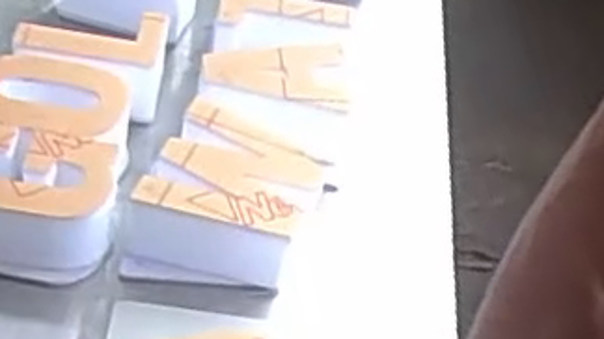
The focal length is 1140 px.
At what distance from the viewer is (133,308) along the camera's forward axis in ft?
1.867

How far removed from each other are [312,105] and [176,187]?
10.4 centimetres

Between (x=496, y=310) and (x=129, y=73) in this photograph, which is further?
(x=129, y=73)

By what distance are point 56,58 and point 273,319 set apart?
186 mm

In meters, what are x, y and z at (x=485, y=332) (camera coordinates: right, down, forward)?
(0.062, 0.055, 0.396)

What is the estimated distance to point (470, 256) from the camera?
1.668 m

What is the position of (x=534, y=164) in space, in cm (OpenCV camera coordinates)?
(35.0, -0.8, 176.7)

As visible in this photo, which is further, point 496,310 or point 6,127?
point 6,127

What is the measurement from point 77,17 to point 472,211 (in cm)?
110.0

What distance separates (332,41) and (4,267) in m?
0.237

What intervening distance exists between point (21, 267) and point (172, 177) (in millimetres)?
89

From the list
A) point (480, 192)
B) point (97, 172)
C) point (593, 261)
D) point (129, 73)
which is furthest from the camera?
point (480, 192)

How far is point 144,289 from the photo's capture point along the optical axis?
0.579 metres

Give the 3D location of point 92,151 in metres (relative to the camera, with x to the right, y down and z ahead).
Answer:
(-0.107, -0.009, 0.579)

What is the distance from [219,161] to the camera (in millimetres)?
593

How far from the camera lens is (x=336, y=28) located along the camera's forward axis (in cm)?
68.6

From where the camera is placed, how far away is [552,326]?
386mm

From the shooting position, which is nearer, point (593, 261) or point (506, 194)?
point (593, 261)

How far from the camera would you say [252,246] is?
23.36 inches

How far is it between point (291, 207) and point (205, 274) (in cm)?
5.8

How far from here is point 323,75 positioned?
661mm

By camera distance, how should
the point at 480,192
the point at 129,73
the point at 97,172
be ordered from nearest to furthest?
the point at 97,172, the point at 129,73, the point at 480,192

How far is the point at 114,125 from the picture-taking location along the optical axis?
59.9 cm
